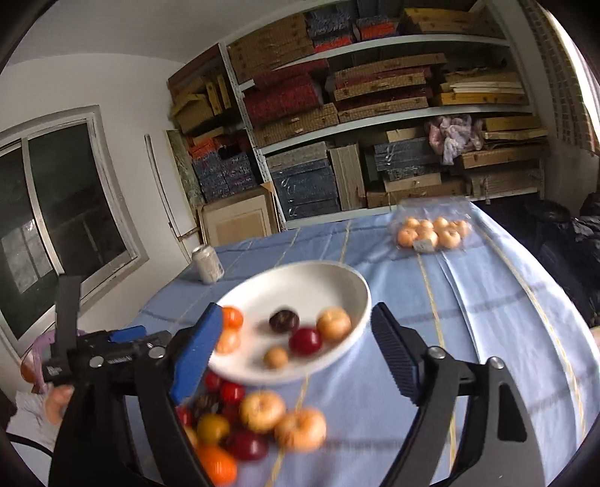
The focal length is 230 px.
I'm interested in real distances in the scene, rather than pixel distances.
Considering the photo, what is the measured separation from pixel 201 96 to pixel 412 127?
1479mm

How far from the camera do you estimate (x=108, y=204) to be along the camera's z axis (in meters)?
1.110

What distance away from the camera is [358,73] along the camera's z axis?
102.3 centimetres

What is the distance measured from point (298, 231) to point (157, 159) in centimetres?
134.3

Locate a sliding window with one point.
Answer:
(64, 210)

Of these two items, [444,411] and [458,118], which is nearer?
[444,411]

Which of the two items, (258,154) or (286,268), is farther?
(258,154)

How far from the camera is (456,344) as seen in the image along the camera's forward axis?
198 mm

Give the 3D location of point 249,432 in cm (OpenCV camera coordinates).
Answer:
(-4.5, 17.5, 16.1)

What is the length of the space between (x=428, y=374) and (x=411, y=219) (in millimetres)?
434

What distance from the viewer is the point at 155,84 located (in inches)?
50.06

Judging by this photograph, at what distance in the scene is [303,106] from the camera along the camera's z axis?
109.8 centimetres

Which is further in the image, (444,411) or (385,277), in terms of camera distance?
(385,277)

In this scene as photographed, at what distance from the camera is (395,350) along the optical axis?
0.083 m

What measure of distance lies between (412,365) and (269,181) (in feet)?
4.761

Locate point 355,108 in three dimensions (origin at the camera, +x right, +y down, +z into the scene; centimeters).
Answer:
(33.3, -78.3, 110.8)

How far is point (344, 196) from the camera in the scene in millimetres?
1383

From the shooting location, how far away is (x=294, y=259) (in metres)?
0.541
